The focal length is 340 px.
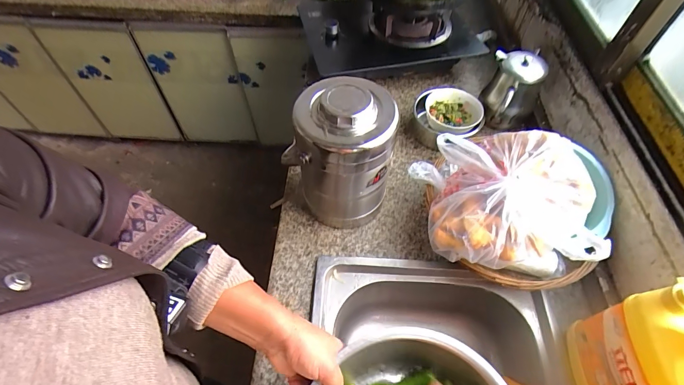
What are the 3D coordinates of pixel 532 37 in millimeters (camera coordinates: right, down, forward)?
(492, -401, 890)

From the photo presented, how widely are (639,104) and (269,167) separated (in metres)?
1.476

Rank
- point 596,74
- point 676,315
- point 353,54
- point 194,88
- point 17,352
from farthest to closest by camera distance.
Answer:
point 194,88, point 353,54, point 596,74, point 676,315, point 17,352

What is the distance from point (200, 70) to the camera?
147.5 centimetres

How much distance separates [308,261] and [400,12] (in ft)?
2.091

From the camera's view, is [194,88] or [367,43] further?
[194,88]

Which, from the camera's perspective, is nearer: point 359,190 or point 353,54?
point 359,190

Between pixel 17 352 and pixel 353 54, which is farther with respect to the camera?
pixel 353 54

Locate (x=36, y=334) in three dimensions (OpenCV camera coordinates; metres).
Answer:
(-0.140, 0.065, 0.158)

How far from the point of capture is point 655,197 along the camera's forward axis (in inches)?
20.27

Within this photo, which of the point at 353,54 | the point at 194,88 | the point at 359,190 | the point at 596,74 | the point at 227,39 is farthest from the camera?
the point at 194,88

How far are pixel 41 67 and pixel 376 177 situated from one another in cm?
176.9

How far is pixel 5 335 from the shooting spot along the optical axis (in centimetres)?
14.9

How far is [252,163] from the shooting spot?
1837 millimetres

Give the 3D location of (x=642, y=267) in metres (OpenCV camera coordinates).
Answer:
(0.449, 0.111, 0.514)

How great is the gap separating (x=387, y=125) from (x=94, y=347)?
16.72 inches

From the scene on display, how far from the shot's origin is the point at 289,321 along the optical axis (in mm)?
369

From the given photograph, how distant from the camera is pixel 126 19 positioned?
1241 millimetres

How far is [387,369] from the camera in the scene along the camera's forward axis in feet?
1.560

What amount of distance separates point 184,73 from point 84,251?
150.5 cm

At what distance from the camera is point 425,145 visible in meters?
0.804

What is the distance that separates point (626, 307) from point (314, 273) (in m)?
0.445

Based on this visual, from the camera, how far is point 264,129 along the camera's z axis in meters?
1.756
